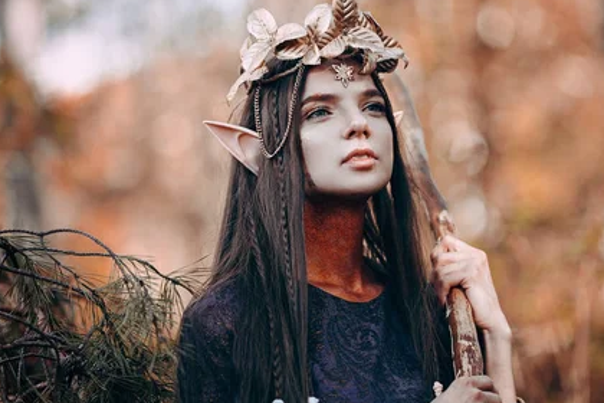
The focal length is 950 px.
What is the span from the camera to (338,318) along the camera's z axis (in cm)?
244

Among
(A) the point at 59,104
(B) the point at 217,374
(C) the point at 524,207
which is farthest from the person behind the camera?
(A) the point at 59,104

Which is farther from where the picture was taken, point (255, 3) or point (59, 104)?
point (59, 104)

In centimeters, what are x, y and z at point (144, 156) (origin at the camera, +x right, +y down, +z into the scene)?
(-331, -95, 2006)

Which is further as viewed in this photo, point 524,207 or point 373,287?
point 524,207

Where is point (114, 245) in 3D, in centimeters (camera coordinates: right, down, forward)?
(-296, 69, 1502)

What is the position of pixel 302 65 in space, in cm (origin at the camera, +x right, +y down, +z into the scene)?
(0, -36, 255)

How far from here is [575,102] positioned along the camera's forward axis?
53.0ft

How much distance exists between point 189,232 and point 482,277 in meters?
18.0

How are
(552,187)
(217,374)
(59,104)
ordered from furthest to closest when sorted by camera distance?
(552,187), (59,104), (217,374)

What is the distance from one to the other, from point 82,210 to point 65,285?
1733 centimetres

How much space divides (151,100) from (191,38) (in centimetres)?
294

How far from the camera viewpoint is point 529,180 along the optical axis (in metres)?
13.5

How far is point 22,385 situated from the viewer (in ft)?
8.22

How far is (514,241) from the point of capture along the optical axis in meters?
6.60

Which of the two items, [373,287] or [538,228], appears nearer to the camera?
[373,287]

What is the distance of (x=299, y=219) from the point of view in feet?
8.03

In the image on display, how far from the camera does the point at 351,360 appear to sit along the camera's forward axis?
7.77 feet

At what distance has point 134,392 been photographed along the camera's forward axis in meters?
2.36

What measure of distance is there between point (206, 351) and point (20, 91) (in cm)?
423

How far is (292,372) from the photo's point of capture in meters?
2.25

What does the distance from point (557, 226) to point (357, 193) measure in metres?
5.37

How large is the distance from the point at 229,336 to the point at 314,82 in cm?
71
